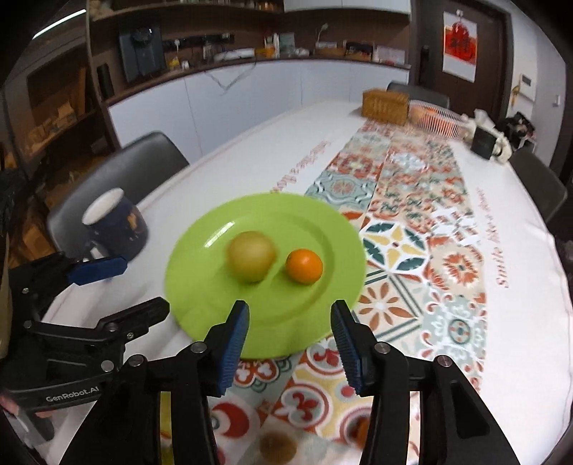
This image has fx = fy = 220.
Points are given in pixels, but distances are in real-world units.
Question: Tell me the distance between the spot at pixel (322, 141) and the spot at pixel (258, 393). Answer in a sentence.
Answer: The distance separating the spot at pixel (322, 141) and the spot at pixel (258, 393) is roughly 509 mm.

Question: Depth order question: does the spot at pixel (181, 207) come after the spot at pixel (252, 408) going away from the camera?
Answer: yep

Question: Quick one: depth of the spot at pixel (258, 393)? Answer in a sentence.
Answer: The camera is separated from the spot at pixel (258, 393) by 147 mm.

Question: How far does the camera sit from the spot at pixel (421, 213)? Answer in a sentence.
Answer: Seen from the camera, the spot at pixel (421, 213) lies at a depth of 293 mm.

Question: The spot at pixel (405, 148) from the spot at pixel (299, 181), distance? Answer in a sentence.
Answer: From the spot at pixel (405, 148) to the spot at pixel (299, 181) it is 320 mm.

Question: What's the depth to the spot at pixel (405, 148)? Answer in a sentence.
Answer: From the lens, the spot at pixel (405, 148) is about 470 mm away.

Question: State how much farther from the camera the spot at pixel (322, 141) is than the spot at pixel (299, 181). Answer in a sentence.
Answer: The camera's distance to the spot at pixel (322, 141) is greater than its distance to the spot at pixel (299, 181) by 130 mm.

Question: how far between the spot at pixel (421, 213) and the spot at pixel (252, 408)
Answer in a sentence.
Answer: The vector from the spot at pixel (421, 213) to the spot at pixel (252, 408) has a length of 331 mm.

